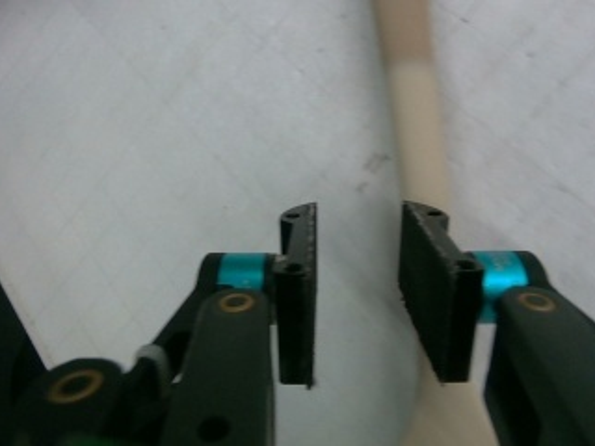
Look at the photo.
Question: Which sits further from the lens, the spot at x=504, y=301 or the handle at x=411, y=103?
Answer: the handle at x=411, y=103

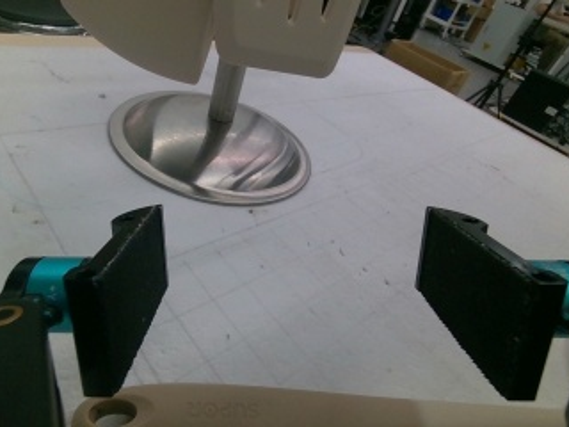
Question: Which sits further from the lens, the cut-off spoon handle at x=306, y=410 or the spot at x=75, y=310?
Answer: the cut-off spoon handle at x=306, y=410

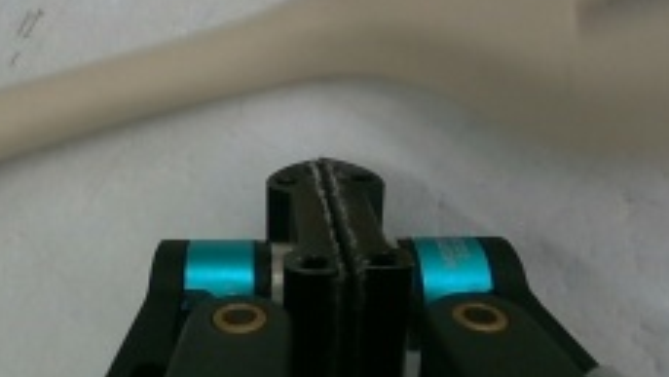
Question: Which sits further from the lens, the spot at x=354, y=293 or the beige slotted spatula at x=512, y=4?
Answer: the beige slotted spatula at x=512, y=4

